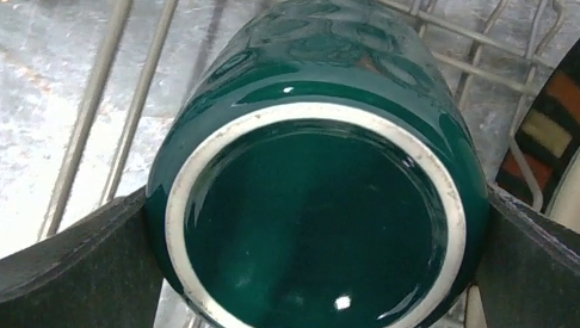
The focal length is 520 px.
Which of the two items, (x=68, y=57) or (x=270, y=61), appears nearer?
(x=270, y=61)

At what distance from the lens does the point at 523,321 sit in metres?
0.105

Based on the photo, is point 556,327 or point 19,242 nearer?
point 556,327

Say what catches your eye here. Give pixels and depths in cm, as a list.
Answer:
- dish rack (116, 25): 13.9 cm

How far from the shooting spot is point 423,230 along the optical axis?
11.9cm

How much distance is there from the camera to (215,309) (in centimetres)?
12.5

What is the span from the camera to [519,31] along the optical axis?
0.781ft

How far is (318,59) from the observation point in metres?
0.114

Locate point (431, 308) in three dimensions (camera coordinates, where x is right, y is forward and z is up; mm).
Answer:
(34, 124, -35)

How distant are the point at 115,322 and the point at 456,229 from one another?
0.076 metres

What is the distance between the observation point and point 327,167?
0.380 feet

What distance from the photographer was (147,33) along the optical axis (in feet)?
0.753

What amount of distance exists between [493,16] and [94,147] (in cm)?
19.3

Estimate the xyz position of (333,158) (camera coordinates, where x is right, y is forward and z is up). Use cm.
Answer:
(1.0, 11.4, 0.1)

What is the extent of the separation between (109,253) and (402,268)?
0.213 ft

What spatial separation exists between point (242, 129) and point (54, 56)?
0.510 ft

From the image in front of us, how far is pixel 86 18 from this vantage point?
0.227 meters

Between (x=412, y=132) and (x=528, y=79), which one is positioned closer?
(x=412, y=132)
